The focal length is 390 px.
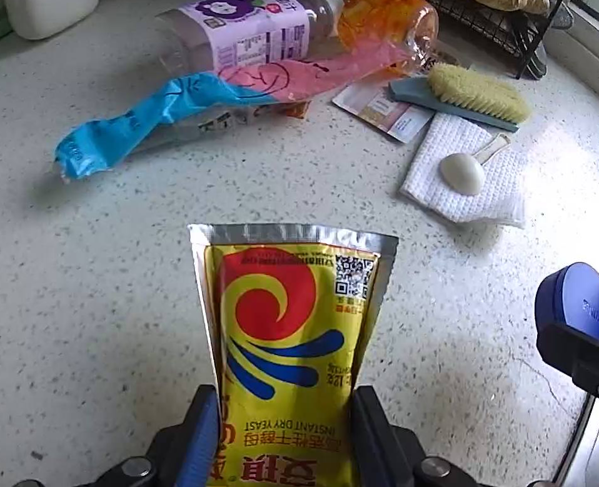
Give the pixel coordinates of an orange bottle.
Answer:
[389, 23]

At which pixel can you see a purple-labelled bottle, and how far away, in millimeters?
(246, 29), 202 millimeters

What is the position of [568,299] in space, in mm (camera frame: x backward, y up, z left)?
(-120, -18, -104)

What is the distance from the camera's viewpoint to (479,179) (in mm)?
217

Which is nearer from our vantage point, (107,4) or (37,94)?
(37,94)

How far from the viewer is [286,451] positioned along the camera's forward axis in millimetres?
97

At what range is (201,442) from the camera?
8.0 centimetres

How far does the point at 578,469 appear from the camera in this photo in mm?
145

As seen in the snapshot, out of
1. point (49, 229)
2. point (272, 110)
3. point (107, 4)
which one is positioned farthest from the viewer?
point (107, 4)

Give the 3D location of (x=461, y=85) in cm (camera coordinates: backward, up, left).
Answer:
(-23.2, 11.1, -11.1)

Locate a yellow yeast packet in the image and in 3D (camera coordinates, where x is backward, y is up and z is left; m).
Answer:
(289, 348), at (-0.108, -0.030, 0.003)

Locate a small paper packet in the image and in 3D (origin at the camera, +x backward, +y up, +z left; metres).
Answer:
[380, 114], at (-0.241, 0.087, -0.054)

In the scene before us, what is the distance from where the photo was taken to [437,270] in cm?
19.4

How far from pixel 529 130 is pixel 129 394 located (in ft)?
1.115

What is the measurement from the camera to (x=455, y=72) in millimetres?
239

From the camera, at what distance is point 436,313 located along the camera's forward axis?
182 mm

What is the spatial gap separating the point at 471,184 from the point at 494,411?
13.0cm

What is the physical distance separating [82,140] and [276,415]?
16.6 centimetres

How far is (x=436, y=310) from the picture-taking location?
7.21 inches

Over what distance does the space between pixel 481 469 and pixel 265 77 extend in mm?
239

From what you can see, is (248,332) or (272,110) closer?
(248,332)
